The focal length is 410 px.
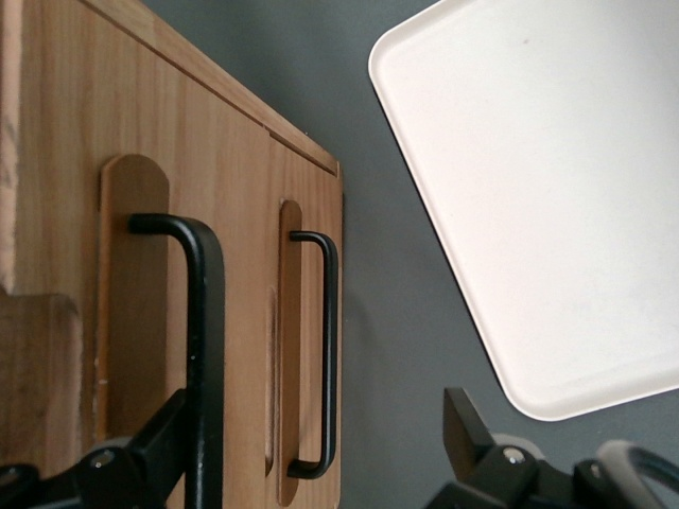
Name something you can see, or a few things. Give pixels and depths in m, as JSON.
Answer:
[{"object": "beige tray", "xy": [553, 192], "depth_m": 0.354}]

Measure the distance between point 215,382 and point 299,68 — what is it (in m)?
0.37

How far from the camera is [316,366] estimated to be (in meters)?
0.32

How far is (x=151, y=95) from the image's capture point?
0.17 meters

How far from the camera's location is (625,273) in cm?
33.7

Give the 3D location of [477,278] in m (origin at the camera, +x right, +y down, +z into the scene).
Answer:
(0.121, 0.021, 0.371)

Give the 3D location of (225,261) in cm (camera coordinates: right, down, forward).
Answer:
(-6.2, 0.3, 21.4)

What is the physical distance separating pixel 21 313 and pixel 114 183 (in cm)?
5.3

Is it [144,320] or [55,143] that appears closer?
[55,143]

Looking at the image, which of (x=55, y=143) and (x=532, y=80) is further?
(x=532, y=80)

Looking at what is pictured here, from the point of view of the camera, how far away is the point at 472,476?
0.09 meters

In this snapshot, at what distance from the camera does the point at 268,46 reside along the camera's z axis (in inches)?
17.13

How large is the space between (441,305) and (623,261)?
0.505 feet

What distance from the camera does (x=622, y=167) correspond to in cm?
33.8

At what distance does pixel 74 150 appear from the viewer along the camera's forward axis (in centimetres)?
13.6

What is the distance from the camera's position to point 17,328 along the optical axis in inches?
4.76

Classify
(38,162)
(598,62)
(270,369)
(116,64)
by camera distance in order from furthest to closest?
(598,62)
(270,369)
(116,64)
(38,162)

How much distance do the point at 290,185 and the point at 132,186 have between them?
0.14 metres
